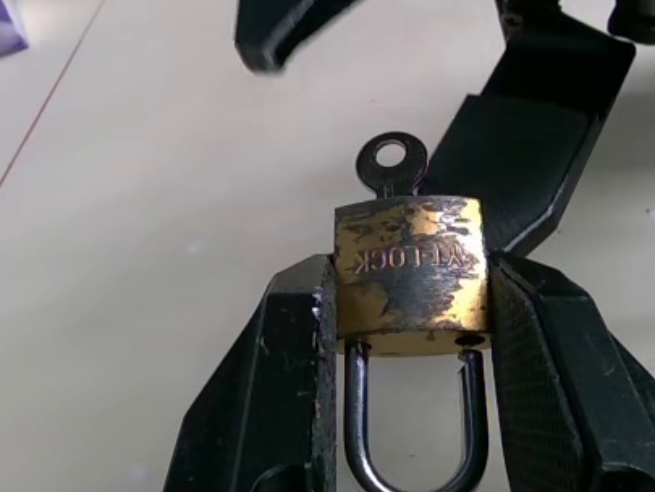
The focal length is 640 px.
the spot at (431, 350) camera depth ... 100 millimeters
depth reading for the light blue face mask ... no light blue face mask in this image
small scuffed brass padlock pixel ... (409, 274)
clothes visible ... false
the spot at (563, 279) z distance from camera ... 82 millimeters
